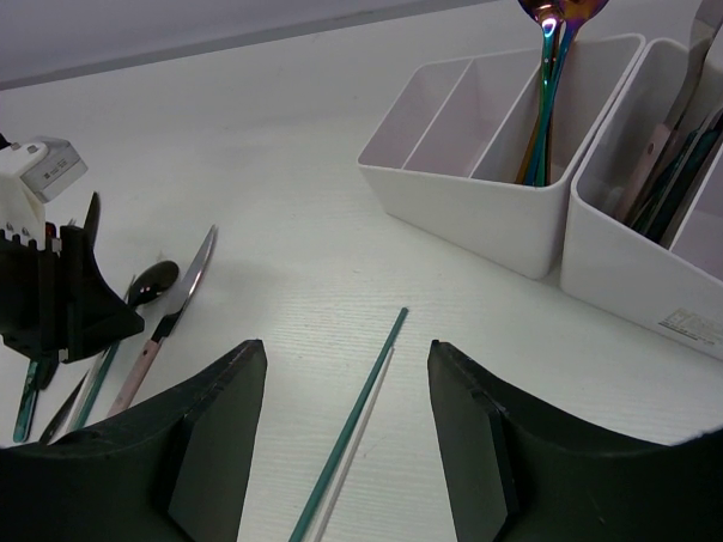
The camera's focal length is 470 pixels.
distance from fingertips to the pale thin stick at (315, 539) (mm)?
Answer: Something like 235 millimeters.
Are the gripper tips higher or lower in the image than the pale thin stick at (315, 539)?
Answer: In the image, the gripper tips appear higher than the pale thin stick at (315, 539).
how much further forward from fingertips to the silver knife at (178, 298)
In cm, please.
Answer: 19.0 centimeters more.
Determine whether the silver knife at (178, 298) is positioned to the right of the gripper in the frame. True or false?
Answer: False.
